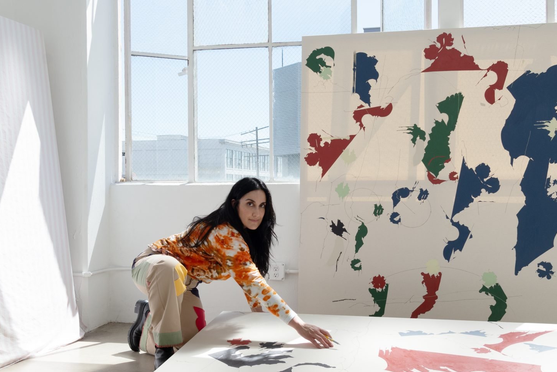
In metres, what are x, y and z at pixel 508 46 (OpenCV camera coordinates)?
(1.24, -0.75, 3.17)

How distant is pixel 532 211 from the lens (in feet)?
10.1

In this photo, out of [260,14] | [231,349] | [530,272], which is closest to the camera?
[231,349]

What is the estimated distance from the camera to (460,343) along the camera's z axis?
223 cm

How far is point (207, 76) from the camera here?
13.0ft

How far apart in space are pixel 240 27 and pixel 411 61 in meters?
1.21

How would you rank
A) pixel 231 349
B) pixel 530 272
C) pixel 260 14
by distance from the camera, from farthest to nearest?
pixel 260 14
pixel 530 272
pixel 231 349

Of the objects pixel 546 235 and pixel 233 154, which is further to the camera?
pixel 233 154

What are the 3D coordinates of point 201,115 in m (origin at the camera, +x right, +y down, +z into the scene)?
(-0.52, -0.47, 3.95)

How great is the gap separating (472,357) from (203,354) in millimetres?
971

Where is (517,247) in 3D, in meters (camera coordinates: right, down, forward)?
(1.26, 0.33, 3.05)

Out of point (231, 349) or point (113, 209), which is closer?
point (231, 349)

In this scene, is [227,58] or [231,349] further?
[227,58]

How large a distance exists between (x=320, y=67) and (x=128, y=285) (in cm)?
188

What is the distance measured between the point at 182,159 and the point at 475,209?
75.9 inches

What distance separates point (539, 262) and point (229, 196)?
1.69 meters

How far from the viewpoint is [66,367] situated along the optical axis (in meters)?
2.98

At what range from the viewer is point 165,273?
2.55 meters

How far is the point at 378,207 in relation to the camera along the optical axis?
3.22 meters

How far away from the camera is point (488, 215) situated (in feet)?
10.1

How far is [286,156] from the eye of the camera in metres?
3.79

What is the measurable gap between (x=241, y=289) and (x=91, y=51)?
1.78 m

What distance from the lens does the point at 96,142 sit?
3.78m
